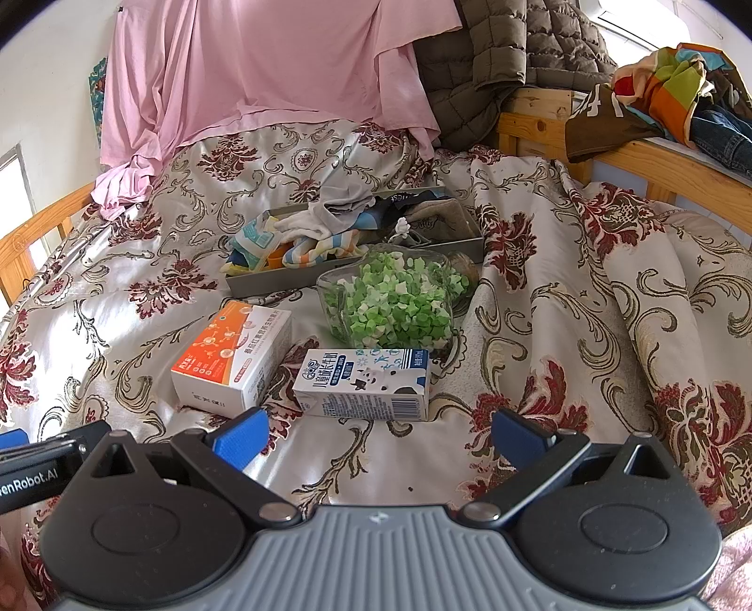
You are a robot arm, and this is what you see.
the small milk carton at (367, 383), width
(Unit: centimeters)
6.2

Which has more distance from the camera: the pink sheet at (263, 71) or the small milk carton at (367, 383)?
pink sheet

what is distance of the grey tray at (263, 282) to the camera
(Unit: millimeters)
453

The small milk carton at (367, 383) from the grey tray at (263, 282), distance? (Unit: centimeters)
24.9

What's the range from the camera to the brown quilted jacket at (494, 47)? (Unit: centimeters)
55.3

